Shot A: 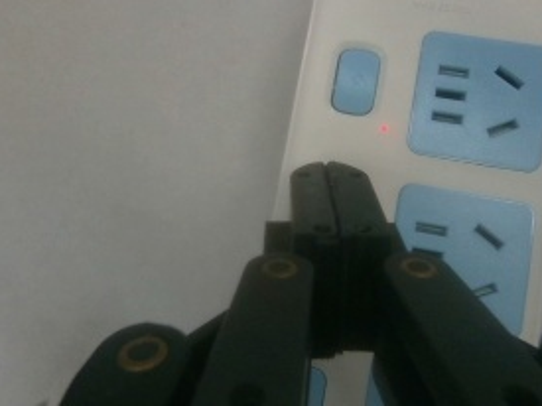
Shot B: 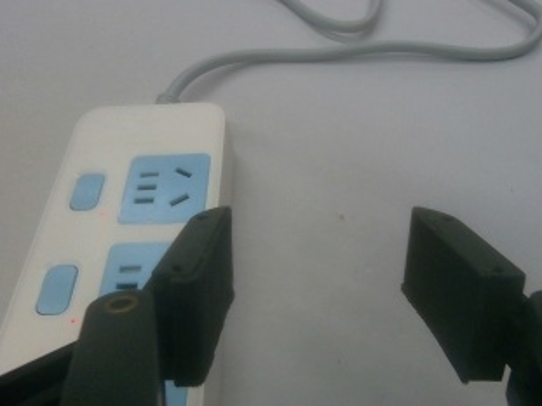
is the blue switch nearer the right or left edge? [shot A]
right

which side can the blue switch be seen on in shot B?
left

